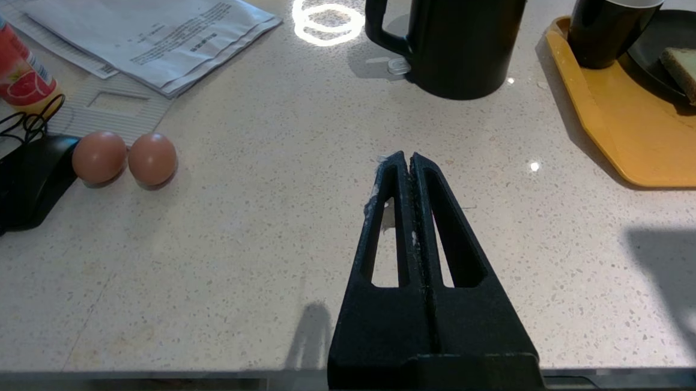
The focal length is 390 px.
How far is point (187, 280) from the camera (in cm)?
35.2
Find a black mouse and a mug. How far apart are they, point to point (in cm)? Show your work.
Black mouse: pixel (23, 182), depth ≈ 38.2 cm
Mug: pixel (614, 14), depth ≈ 44.8 cm
Offset across the image ≈ 65.4 cm
Depth offset = 44.8 - 38.2 = 6.6 cm
Straight-line distance = sqrt(offset across the image^2 + depth offset^2) = sqrt(65.4^2 + 6.6^2) = 65.7 cm
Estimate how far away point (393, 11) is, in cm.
60.2
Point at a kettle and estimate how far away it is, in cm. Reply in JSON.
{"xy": [466, 29], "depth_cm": 41.5}
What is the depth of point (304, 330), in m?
0.329
